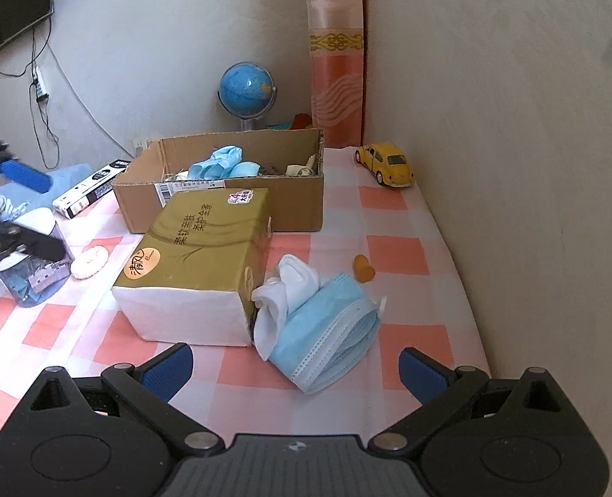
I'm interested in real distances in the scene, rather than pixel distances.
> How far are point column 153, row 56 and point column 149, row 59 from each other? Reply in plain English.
The 3D distance between point column 153, row 56 and point column 149, row 59 comes to 2.1 cm.
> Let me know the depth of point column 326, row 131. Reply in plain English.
Point column 326, row 131 lies at roughly 87.8 cm from the camera.
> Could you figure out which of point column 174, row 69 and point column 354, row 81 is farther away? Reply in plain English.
Of the pair point column 174, row 69 and point column 354, row 81, the one farther out is point column 174, row 69.
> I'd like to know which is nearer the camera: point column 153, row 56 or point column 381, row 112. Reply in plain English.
Looking at point column 153, row 56 and point column 381, row 112, the camera sits closer to point column 381, row 112.
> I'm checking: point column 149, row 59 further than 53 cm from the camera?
yep
